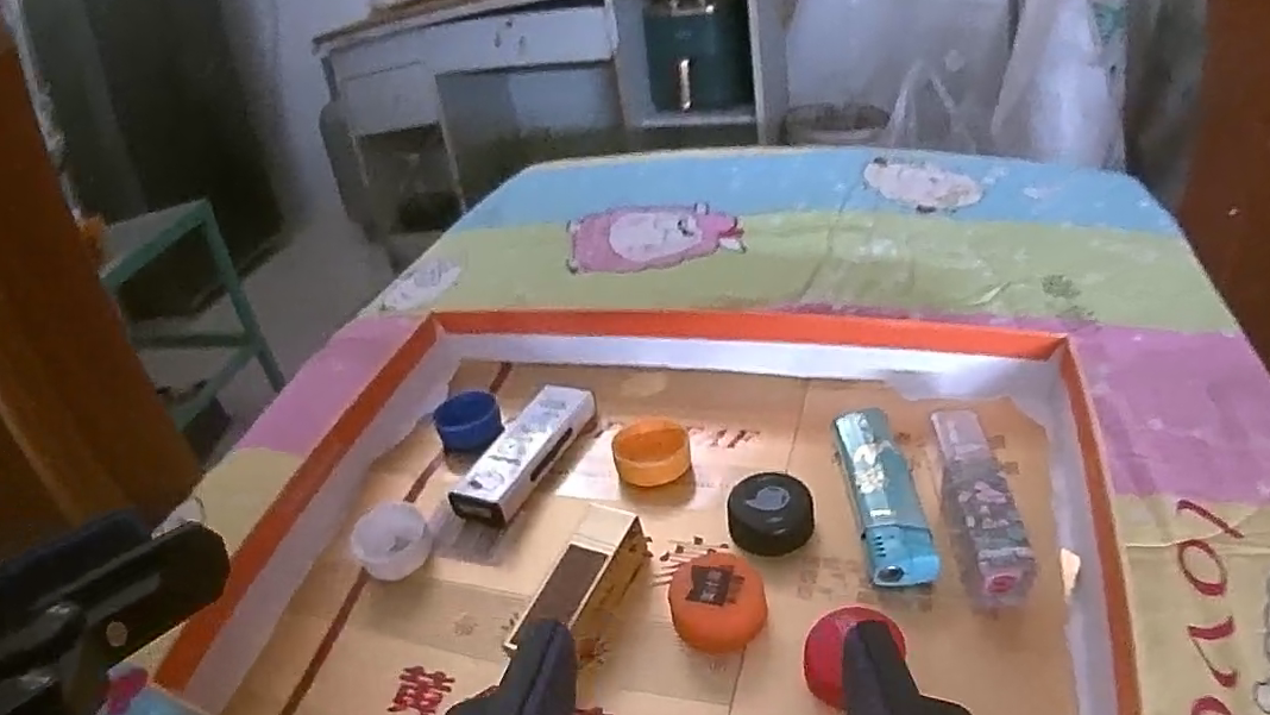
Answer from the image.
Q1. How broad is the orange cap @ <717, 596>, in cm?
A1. 2.9 cm, roughly.

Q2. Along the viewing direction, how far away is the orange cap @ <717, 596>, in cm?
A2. The camera is 22.0 cm from the orange cap @ <717, 596>.

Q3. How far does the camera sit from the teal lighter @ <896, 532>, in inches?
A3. It's 9.1 in away.

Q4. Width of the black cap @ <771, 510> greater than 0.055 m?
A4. no

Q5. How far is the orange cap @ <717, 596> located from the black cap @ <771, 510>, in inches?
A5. Looks like 1.5 in.

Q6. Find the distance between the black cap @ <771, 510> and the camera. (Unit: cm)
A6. Roughly 24.5 cm.

